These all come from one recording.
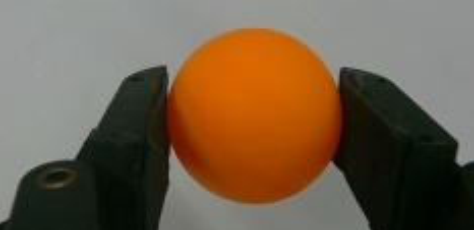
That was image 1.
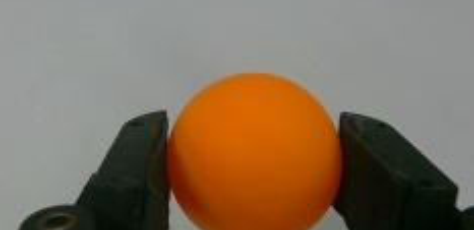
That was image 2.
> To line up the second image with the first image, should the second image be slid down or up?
up
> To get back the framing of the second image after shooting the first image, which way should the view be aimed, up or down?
up
